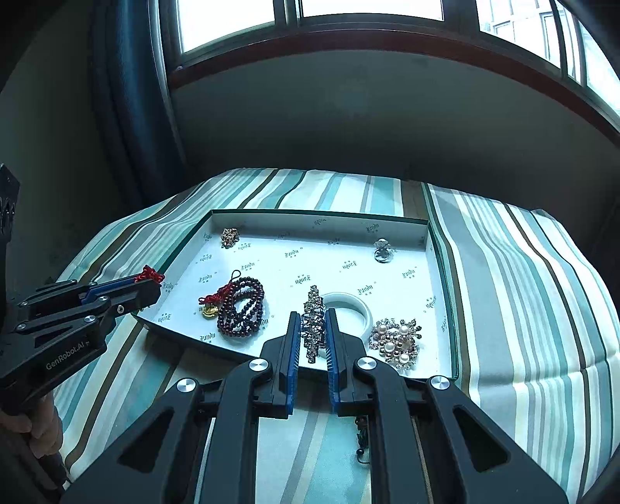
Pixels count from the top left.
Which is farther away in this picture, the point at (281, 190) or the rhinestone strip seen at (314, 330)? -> the point at (281, 190)
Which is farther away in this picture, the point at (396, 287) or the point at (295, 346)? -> the point at (396, 287)
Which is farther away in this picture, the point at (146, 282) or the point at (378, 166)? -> the point at (378, 166)
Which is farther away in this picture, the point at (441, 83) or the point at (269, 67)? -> the point at (269, 67)
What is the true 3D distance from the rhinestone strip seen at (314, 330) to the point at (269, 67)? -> 793mm
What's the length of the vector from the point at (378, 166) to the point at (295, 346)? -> 738mm
